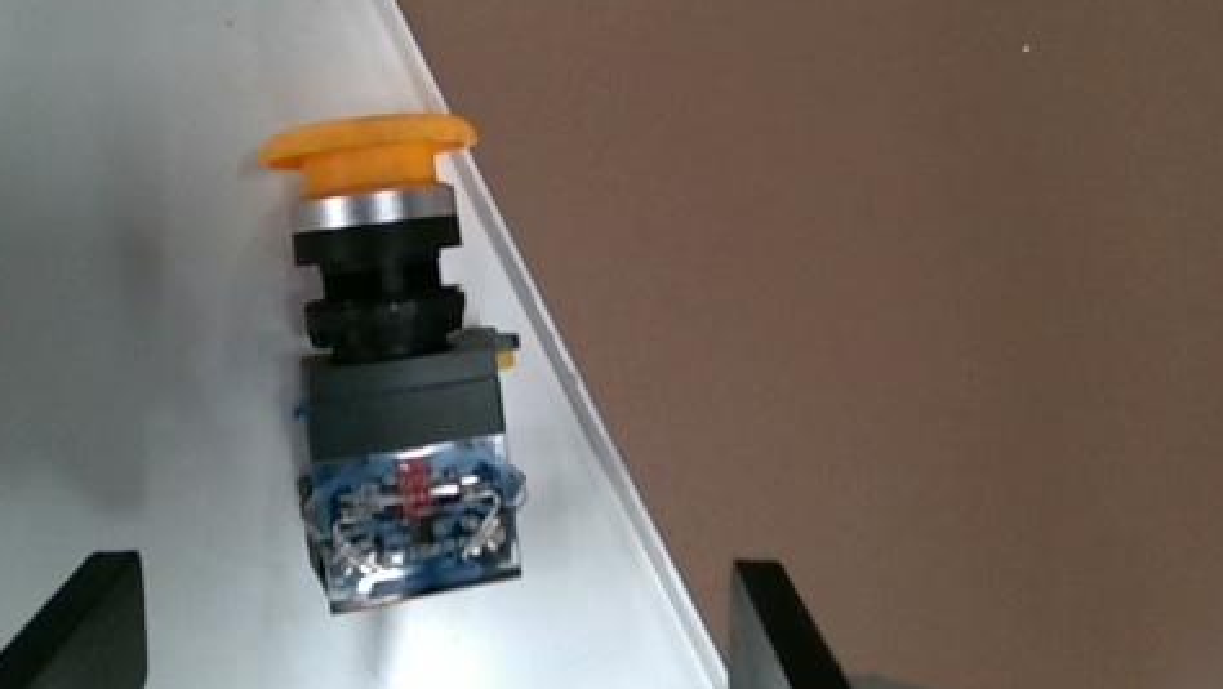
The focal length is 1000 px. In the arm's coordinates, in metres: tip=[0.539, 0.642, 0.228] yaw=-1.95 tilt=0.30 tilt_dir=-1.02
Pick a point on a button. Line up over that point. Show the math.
Button: pixel (390, 372)
Going straight down, the gripper lands at: (435, 563)
Offset right in the picture ≈ -0.007 m
Offset up in the picture ≈ 0.035 m
Picture right, in the arm's axes = (cos(yaw), sin(yaw)) = (cos(-1.95), sin(-1.95)) = (-0.370, -0.929)
Picture up, in the arm's axes = (-sin(yaw), cos(yaw)) = (0.929, -0.370)
Move = offset right * picture right + offset up * picture up = -0.007 * (-0.370, -0.929) + 0.035 * (0.929, -0.370) = (0.035, -0.006) m
Goal = tip + move = (0.539, 0.642) + (0.035, -0.006) = (0.574, 0.636) m
Distance to move = sqrt(0.035^2 + (-0.006)^2) = 0.036 m
Lined up before the move (within 0.02 m)? 0.036 >= 0.02, so no
